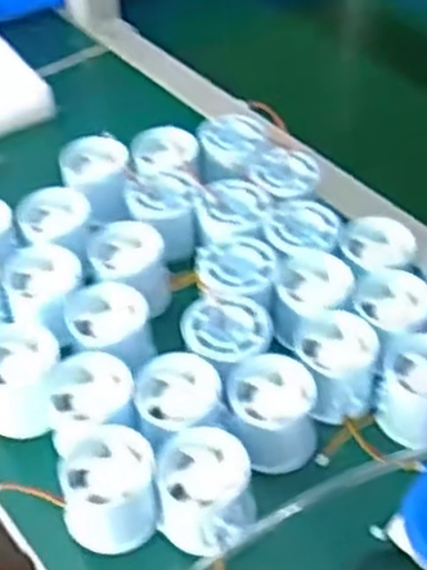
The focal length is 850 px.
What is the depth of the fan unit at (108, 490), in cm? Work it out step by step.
Edge pixels: (109, 424), (109, 556)
Physical size ≈ 7.8 cm
Apparent size = 556 - 424 = 132 px
Distance = focal length · physical size / apparent size = 850 · 7.8 / 132 = 50.2 cm
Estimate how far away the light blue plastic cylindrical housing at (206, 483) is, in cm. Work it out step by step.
Edge pixels: (206, 426), (206, 558)
Physical size ≈ 7.7 cm
Apparent size = 558 - 426 = 132 px
Distance = focal length · physical size / apparent size = 850 · 7.7 / 132 = 49.6 cm
